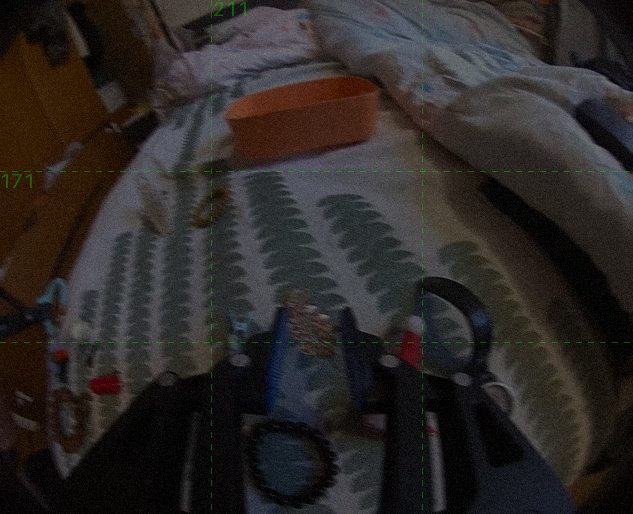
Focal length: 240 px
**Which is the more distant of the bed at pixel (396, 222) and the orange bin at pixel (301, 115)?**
orange bin

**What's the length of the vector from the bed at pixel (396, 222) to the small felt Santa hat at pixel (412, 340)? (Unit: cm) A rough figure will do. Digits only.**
11

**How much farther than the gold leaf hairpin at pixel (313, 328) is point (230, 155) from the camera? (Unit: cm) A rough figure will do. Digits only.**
20

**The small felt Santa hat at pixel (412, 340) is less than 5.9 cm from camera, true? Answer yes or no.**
no

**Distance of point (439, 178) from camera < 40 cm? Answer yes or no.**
yes

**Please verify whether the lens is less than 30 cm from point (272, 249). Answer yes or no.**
yes

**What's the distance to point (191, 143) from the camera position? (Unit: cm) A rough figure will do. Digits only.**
46

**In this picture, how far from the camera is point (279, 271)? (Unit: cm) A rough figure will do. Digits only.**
19

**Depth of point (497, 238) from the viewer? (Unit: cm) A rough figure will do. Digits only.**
19

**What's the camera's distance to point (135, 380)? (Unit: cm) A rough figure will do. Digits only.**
17

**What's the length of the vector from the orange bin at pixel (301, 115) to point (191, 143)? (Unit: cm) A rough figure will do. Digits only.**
34

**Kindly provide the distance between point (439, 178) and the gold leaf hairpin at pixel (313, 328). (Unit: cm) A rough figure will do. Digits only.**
21

